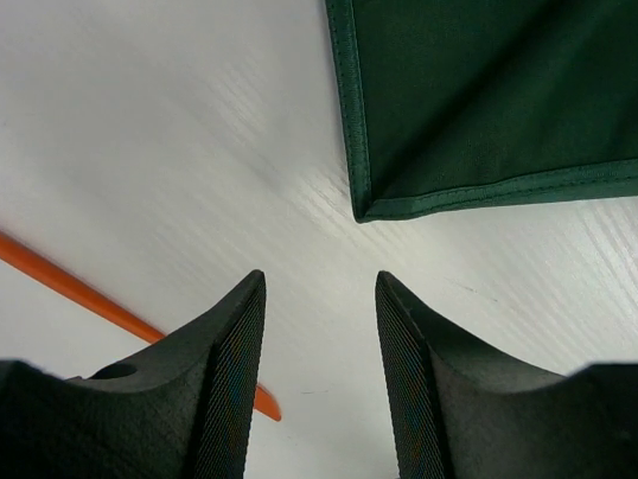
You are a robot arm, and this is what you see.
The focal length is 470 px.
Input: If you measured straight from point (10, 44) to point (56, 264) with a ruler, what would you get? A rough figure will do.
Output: Roughly 9 centimeters in a straight line.
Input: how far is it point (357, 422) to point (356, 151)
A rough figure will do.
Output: Somewhere around 16 centimeters.
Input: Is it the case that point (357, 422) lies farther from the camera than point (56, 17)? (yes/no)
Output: Yes.
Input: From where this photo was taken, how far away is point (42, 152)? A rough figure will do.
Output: Depth: 17 centimeters.
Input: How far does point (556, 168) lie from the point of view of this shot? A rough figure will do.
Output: 16 centimeters.
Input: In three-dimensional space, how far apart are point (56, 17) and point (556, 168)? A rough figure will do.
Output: It comes to 18 centimeters.
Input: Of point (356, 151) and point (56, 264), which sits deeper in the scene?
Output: Point (56, 264) is farther.
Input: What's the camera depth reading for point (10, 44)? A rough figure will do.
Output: 15 centimeters or so.
